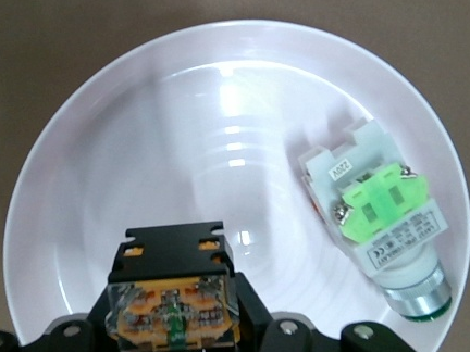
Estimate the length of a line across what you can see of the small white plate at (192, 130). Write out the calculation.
Real size: about 17.3 cm
Edges: (20, 176), (467, 194)
Apparent size = sqrt((467 - 20)^2 + (194 - 176)^2) = 447 px
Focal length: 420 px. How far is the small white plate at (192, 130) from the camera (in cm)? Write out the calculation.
Depth = focal length * real size / apparent size = 420 * 17.3 / 447 = 16.3 cm
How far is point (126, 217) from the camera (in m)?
0.17
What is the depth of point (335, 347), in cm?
10.6
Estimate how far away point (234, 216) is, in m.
0.18
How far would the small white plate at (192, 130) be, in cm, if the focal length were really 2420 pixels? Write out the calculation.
Depth = focal length * real size / apparent size = 2420 * 17.3 / 447 = 93.7 cm
